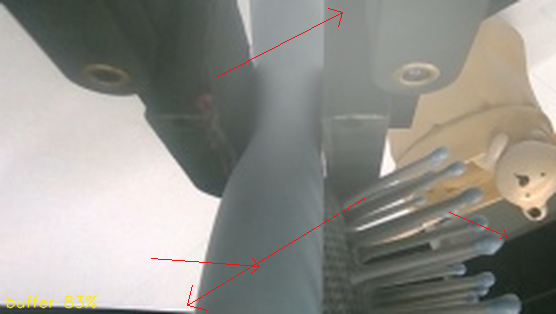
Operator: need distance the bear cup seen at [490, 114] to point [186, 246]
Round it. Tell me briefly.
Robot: 0.29 m or so.
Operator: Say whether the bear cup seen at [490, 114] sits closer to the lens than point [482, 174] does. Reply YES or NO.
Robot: YES.
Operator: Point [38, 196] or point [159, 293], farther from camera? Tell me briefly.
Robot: Point [159, 293] is further.
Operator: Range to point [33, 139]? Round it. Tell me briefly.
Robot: Looks like 0.29 m.
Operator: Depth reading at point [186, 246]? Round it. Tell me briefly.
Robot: Around 0.44 m.
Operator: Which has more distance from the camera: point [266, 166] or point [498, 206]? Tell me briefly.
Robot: The more distant is point [498, 206].
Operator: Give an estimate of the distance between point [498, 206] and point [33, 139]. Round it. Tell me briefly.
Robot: I get 1.69 m.
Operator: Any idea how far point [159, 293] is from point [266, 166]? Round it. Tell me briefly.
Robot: approx 0.46 m
